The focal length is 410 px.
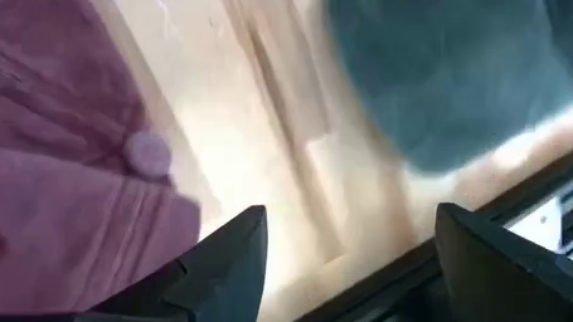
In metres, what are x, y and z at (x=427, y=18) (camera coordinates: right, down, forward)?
(0.063, -0.064, 0.178)

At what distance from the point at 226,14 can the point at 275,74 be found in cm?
3.0

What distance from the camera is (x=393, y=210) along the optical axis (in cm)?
21.8

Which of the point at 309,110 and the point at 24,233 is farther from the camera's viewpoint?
the point at 309,110

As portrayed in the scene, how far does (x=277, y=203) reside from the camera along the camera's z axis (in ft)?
0.627

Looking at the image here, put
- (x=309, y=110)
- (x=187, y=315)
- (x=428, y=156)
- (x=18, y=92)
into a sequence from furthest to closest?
(x=428, y=156) > (x=309, y=110) > (x=18, y=92) > (x=187, y=315)

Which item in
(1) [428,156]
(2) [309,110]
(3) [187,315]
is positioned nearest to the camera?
(3) [187,315]

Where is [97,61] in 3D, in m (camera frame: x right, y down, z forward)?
(-0.059, -0.032, 0.135)

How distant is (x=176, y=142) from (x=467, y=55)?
5.51 inches

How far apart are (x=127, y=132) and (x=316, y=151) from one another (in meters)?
0.080

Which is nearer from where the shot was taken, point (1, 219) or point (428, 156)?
point (1, 219)

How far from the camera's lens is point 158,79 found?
153mm

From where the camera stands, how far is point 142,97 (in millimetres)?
153

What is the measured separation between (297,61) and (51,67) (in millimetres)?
86

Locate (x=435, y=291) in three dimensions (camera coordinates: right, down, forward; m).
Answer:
(0.077, 0.067, 0.206)

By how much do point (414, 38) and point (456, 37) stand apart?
23 millimetres

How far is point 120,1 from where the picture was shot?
0.139 meters

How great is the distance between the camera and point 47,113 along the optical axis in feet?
0.438

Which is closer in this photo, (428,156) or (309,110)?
(309,110)

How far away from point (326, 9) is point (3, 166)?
0.124 metres

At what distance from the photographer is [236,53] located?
0.519 feet

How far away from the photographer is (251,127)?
6.78 inches

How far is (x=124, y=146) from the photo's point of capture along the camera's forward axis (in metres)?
0.146
